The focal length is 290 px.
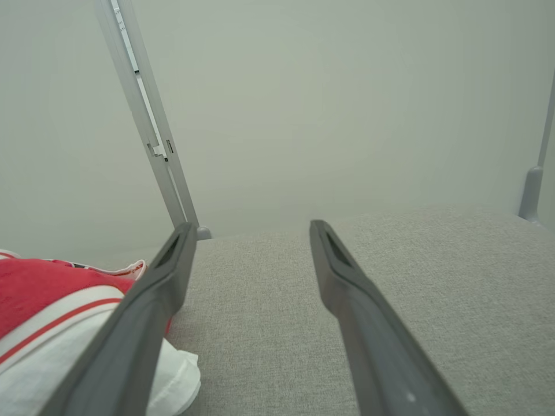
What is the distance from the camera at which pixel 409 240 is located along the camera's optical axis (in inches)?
15.58

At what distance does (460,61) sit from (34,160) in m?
1.108

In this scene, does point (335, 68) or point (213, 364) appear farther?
point (335, 68)

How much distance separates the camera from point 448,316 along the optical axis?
0.900 feet

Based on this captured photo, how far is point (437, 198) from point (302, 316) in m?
0.703

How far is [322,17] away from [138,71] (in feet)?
1.459

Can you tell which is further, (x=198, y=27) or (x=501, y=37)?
(x=501, y=37)

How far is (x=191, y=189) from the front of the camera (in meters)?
0.770

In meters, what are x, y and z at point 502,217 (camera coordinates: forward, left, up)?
(0.432, -0.314, -0.014)

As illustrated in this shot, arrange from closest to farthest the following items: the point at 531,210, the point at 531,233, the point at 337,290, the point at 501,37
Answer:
the point at 337,290 → the point at 531,233 → the point at 501,37 → the point at 531,210

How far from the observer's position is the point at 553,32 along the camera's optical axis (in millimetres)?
698

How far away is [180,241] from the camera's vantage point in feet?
0.308

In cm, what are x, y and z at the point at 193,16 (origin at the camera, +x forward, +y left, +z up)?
(61.1, 18.5, 42.9)

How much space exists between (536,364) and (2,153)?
1077 mm

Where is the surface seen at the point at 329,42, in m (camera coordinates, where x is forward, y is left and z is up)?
(0.660, -0.117, 0.376)

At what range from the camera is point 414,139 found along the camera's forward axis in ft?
2.528

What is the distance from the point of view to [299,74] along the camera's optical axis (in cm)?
68.0

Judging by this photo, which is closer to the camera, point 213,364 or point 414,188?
point 213,364

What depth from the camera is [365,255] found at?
37.4cm

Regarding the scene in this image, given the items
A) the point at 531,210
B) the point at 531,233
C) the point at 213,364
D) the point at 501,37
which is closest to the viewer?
the point at 213,364

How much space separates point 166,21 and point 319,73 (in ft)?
1.215

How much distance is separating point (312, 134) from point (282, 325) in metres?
0.554

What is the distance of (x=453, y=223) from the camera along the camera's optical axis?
0.426m
